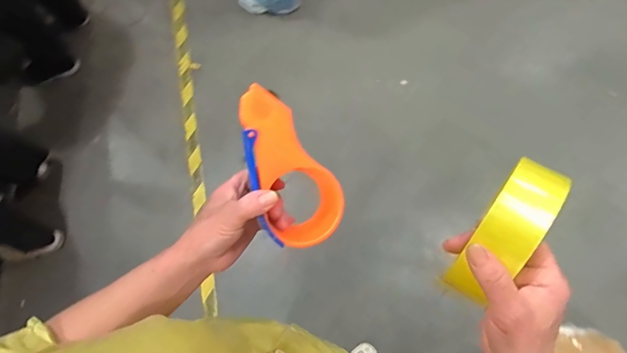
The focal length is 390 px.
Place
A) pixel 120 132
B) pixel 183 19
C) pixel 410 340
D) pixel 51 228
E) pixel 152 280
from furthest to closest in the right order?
1. pixel 183 19
2. pixel 120 132
3. pixel 51 228
4. pixel 410 340
5. pixel 152 280

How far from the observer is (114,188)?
1542 mm

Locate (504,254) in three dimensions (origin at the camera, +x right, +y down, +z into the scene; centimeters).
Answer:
(14.1, 5.8, 29.0)

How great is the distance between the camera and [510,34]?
2.072 metres

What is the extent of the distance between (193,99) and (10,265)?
92.6 cm

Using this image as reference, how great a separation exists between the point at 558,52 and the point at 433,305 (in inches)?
58.03

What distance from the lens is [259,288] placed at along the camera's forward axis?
1.291 m

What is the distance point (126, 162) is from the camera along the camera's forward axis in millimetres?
1525

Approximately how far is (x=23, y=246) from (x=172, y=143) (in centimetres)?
64.5

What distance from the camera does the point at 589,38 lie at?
1845 millimetres

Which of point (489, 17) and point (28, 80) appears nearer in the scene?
point (28, 80)

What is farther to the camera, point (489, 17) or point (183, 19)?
point (489, 17)

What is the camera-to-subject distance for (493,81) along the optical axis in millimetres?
2116

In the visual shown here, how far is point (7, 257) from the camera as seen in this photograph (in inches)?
56.57

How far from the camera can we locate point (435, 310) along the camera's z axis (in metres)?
1.214

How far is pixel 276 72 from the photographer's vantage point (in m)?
1.895

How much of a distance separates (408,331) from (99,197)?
1.226 metres

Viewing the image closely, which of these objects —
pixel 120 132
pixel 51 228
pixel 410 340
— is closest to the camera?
pixel 410 340

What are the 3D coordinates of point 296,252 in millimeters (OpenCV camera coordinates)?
(-57, 255, 1310)

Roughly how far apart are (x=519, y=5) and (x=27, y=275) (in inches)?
101.00

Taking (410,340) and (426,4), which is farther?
(426,4)

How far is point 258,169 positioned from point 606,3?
221.7cm

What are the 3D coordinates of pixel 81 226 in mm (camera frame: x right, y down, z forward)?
(-887, 191, 1504)
